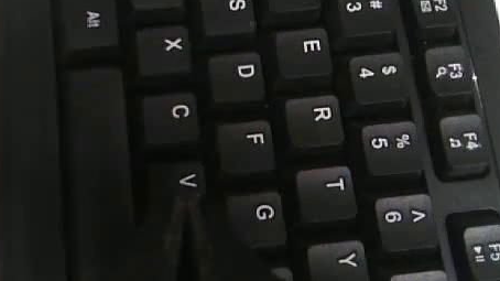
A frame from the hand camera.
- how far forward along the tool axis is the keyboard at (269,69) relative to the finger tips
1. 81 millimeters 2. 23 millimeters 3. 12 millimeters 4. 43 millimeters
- 4
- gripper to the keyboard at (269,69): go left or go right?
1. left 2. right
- 2
